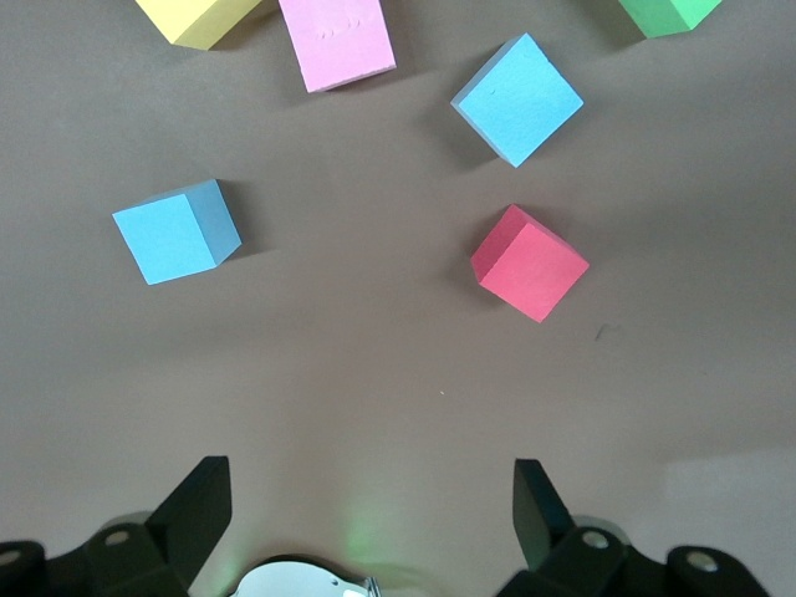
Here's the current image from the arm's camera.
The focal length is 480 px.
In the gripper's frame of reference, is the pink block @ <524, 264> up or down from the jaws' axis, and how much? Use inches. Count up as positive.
2.9
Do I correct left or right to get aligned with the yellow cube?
left
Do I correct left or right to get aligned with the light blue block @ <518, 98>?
right
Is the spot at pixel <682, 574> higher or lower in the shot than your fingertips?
lower
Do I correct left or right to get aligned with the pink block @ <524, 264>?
right
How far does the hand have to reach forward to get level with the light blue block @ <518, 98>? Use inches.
6.6
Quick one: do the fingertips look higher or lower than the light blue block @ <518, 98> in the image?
lower
